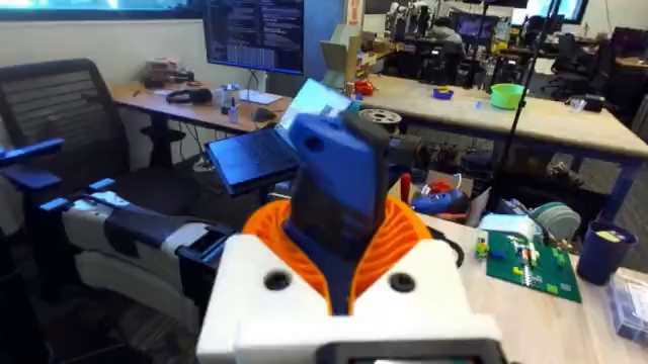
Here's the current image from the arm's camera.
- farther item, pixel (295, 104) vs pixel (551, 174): pixel (551, 174)
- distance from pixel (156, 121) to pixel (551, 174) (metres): 2.36
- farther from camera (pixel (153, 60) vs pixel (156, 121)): pixel (153, 60)
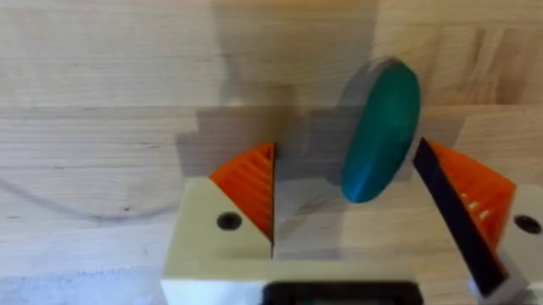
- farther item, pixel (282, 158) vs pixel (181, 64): pixel (282, 158)
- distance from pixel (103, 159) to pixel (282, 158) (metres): 0.09
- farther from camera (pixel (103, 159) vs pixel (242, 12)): pixel (103, 159)
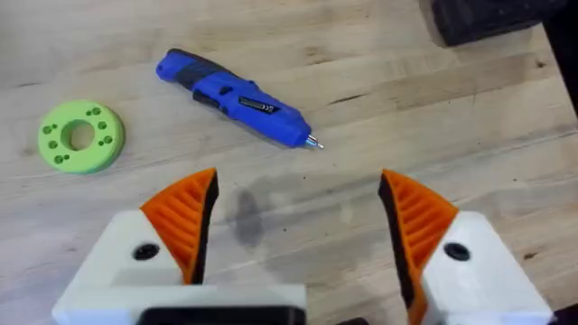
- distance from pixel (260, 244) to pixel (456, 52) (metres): 0.39
